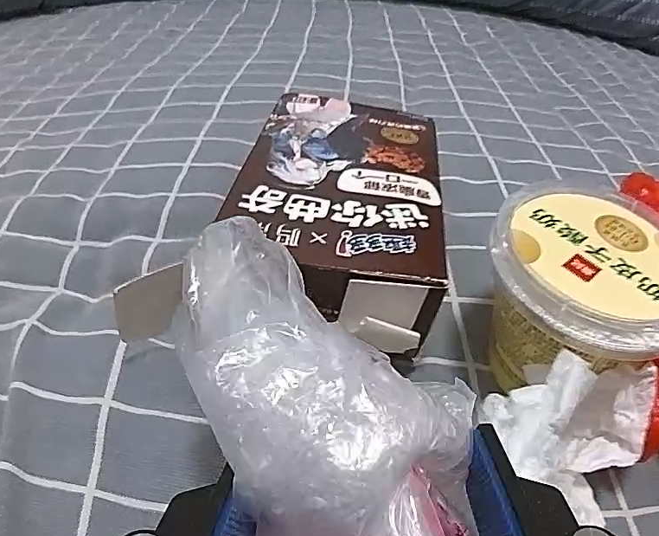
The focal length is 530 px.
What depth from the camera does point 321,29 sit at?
607 mm

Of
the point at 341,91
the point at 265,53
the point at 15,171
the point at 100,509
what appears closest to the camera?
the point at 100,509

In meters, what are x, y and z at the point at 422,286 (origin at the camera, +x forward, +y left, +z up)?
(0.183, -0.032, -0.006)

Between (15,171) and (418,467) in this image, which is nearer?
(418,467)

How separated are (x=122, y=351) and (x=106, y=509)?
0.224 ft

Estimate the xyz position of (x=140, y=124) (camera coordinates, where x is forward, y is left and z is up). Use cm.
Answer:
(37.8, 14.4, 11.1)

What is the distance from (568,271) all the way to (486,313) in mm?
73

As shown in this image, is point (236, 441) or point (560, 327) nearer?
point (236, 441)

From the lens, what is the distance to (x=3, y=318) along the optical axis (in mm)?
217

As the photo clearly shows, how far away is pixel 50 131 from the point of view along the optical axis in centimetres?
37.4

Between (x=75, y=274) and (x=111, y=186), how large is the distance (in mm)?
76

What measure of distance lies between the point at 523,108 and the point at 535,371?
0.347 meters

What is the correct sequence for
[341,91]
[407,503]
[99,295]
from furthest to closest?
[341,91], [99,295], [407,503]

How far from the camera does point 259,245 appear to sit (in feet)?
0.415

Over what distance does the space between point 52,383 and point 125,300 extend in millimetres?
50

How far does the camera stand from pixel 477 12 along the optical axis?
2.447ft

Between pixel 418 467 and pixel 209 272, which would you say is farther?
pixel 209 272

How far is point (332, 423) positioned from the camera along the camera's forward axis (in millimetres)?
93

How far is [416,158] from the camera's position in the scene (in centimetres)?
24.9

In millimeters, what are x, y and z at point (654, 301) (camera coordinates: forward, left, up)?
(157, -110, -9)

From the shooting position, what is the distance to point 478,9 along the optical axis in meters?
0.757

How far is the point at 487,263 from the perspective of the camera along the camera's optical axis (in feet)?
0.864

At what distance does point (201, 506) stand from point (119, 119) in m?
0.367
